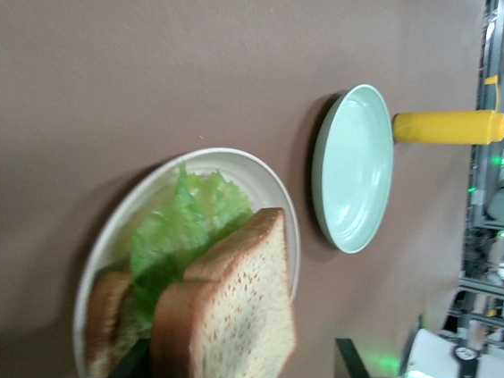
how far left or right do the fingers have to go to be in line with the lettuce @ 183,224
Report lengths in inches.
From here, 1.4 inches to the left.
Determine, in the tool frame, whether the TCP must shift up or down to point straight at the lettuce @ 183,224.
It's up in the gripper's frame.
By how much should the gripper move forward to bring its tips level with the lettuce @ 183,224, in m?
0.030 metres forward.
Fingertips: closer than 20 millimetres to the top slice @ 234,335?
Yes
